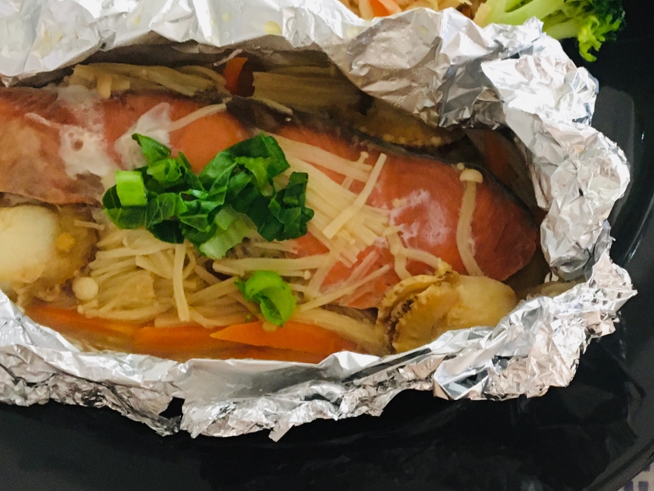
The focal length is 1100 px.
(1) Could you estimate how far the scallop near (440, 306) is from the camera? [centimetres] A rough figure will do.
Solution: 26
